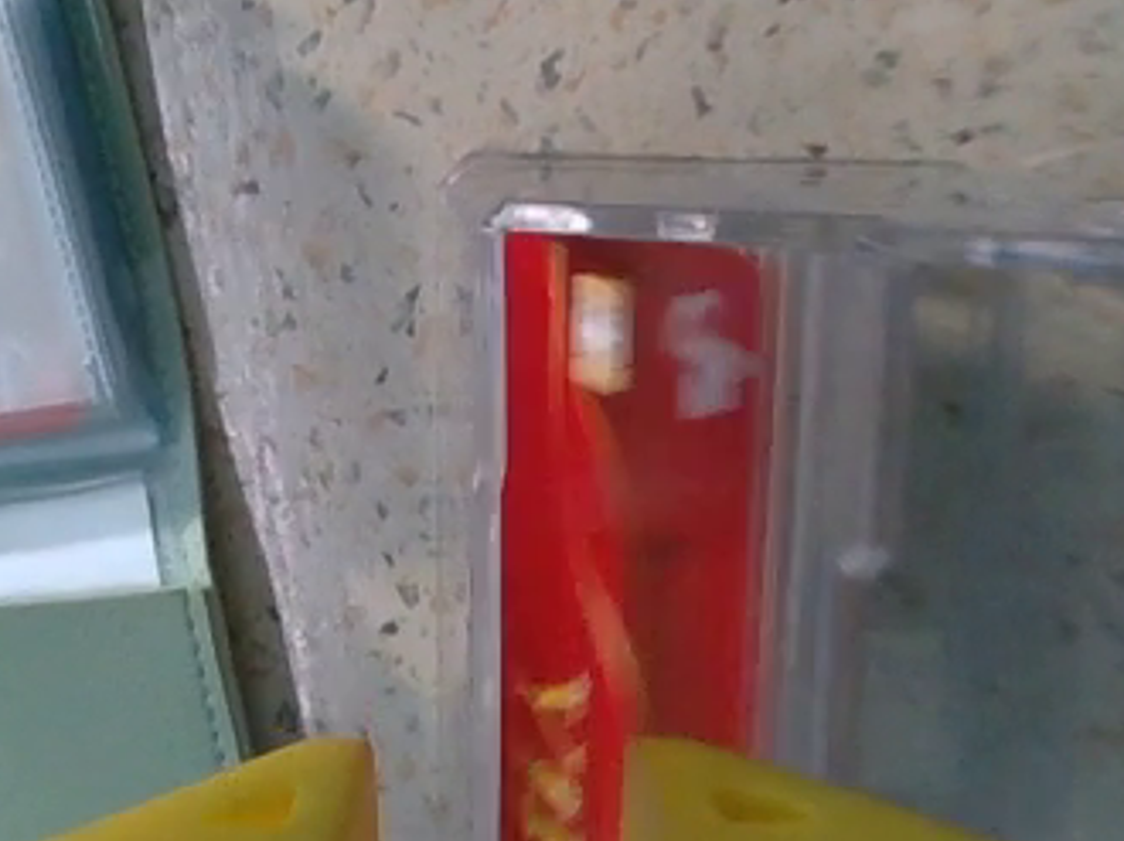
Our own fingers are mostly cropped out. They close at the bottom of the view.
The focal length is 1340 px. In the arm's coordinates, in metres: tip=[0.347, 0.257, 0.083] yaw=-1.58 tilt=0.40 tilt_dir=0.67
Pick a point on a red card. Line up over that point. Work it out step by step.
Red card: at (631, 566)
Where the gripper would land: (589, 621)
Offset right in the image ≈ 0.004 m
Offset up in the image ≈ 0.006 m
Image right, in the arm's axes = (cos(yaw), sin(yaw)) = (cos(-1.58), sin(-1.58)) = (-0.009, -1.000)
Image up, in the arm's axes = (-sin(yaw), cos(yaw)) = (1.000, -0.009)
Move = offset right * image right + offset up * image up = 0.004 * (-0.009, -1.000) + 0.006 * (1.000, -0.009) = (0.006, -0.004) m
Goal = tip + move = (0.347, 0.257) + (0.006, -0.004) = (0.353, 0.253) m
Distance to move = sqrt(0.006^2 + (-0.004)^2) = 0.007 m
Lined up to begin with (within 0.02 m)? 0.007 < 0.02, so yes
